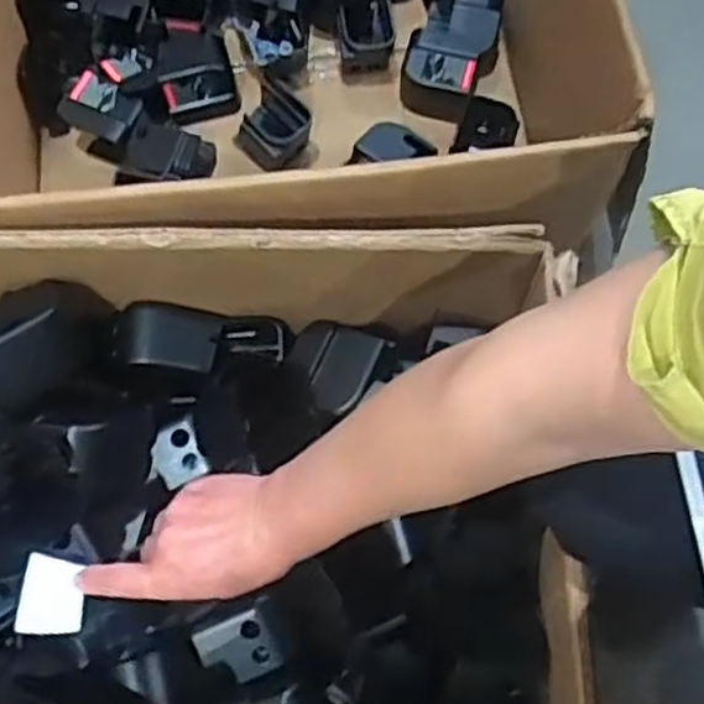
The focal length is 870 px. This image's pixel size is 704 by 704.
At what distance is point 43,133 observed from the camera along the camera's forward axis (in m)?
0.93

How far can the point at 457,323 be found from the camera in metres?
0.70

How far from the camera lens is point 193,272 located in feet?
2.04

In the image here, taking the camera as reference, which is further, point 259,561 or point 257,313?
point 257,313

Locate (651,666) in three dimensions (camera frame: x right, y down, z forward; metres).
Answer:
(0.263, 0.274, 0.790)

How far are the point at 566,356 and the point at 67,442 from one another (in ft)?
1.25

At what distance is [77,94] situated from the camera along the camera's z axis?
2.879 feet

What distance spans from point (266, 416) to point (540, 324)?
1.236ft

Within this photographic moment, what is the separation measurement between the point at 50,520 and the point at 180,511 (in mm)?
143

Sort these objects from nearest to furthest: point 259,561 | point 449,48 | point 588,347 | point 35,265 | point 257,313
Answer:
point 588,347, point 259,561, point 35,265, point 257,313, point 449,48

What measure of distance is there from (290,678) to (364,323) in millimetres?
270

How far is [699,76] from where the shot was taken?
1.33 metres

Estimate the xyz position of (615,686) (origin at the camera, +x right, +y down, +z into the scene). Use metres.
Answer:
(0.233, 0.294, 0.797)

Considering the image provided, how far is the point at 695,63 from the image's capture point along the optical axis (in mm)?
1313

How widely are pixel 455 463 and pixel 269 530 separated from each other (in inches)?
5.41

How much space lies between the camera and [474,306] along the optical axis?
669 mm

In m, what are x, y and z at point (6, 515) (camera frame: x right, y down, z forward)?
(-0.233, 0.109, 0.602)

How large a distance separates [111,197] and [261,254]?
109 mm

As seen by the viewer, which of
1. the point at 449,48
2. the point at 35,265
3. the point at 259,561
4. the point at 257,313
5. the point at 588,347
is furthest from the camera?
the point at 449,48

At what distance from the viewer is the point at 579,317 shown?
344mm

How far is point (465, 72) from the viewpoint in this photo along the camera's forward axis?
88.7cm

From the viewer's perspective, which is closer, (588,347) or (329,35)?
(588,347)

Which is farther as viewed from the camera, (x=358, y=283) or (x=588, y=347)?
(x=358, y=283)
